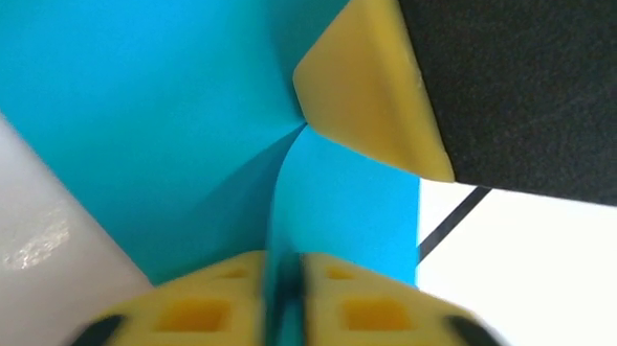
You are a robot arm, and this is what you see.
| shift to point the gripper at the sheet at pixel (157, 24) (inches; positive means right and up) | -1.1, +2.0 |
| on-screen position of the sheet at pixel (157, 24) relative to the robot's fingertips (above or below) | above |
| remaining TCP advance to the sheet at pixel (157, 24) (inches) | 0.9 |
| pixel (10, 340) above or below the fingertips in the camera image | below |
